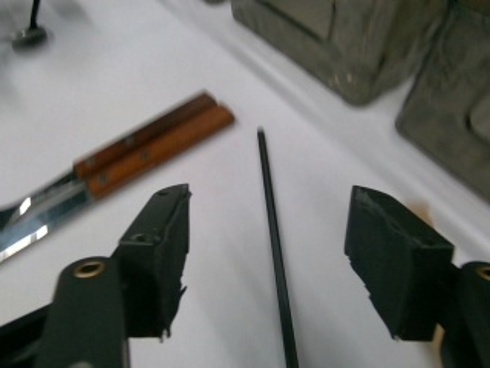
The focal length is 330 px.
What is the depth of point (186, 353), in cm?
14.6
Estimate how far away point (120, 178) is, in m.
0.191
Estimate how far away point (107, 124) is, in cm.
22.8
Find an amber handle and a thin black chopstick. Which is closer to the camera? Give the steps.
Amber handle: pixel (207, 123), depth ≈ 20.7 cm
Thin black chopstick: pixel (277, 255), depth ≈ 16.6 cm
Comparison: 16.6 < 20.7
Closer to the camera: thin black chopstick
